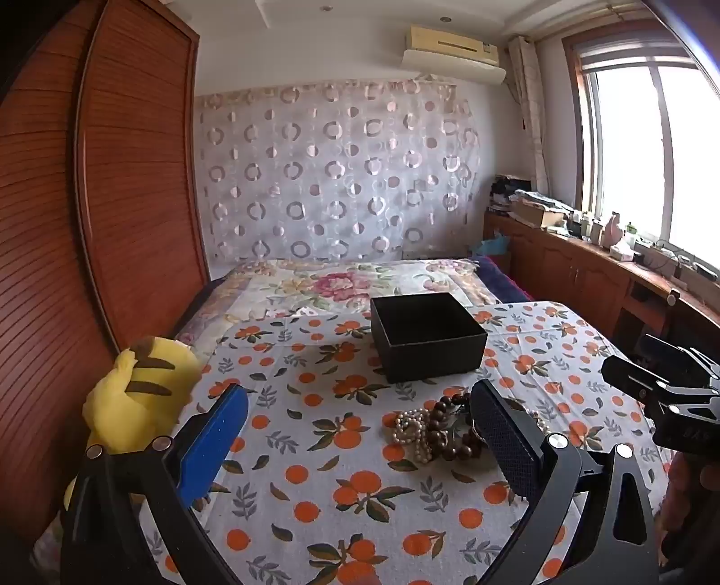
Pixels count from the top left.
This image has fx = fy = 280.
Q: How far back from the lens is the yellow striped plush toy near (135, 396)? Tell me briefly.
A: 36.1 cm.
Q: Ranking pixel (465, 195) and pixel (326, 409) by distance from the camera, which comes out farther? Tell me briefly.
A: Pixel (465, 195) is farther.
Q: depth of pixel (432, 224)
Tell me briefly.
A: Depth: 216.7 cm.
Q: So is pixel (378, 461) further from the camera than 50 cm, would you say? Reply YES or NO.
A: NO
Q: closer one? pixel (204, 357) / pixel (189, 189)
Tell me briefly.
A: Pixel (204, 357) is closer.
